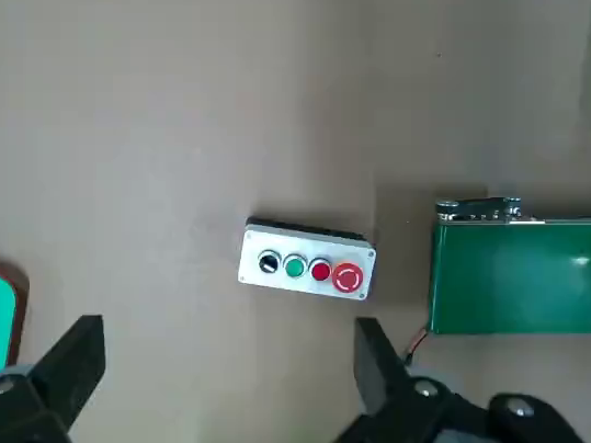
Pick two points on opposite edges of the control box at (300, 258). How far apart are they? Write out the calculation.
Real size ≈ 16.7 cm
Opposite edges: (242, 249), (371, 269)
Size in the image = √((371 − 242)² + (269 − 249)²) = 131 px
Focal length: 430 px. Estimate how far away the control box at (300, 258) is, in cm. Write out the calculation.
Distance = focal length × real size ÷ size in the image = 430 × 16.7 ÷ 131 = 54.8 cm
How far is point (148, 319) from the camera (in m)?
0.633
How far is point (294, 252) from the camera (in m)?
0.543
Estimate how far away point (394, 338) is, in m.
0.635
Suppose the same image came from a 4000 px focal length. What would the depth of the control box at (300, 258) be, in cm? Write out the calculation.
Distance = focal length × real size ÷ size in the image = 4000 × 16.7 ÷ 131 = 509.9 cm
